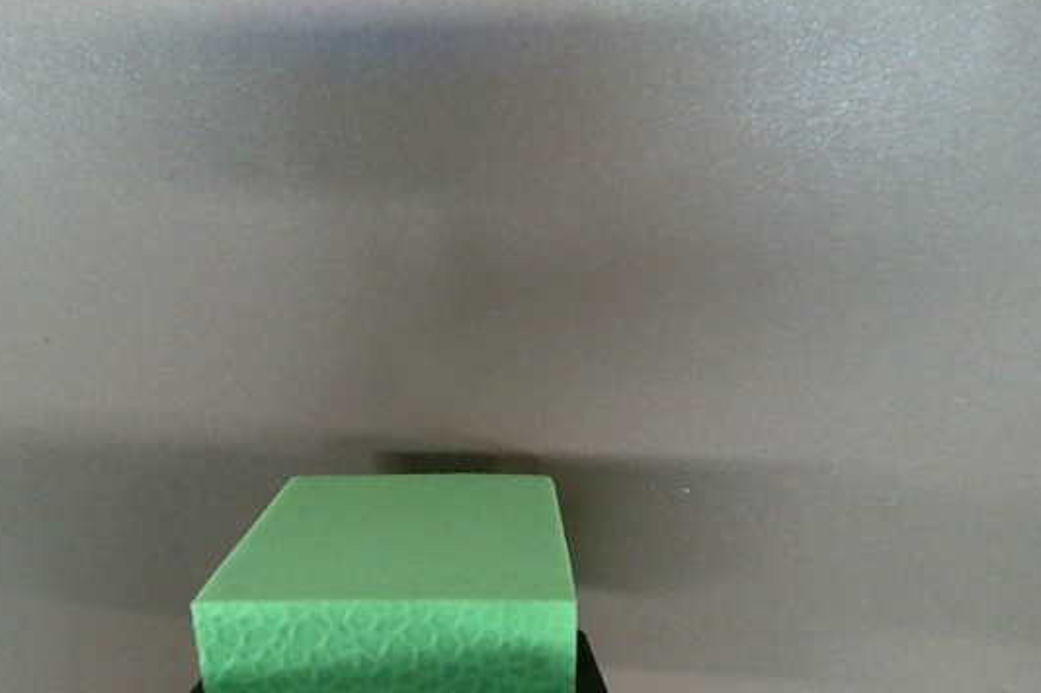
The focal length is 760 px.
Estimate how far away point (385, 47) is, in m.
0.161
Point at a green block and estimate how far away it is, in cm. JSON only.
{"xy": [387, 623], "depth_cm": 12.0}
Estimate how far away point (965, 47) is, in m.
0.142
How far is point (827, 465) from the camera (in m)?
0.175
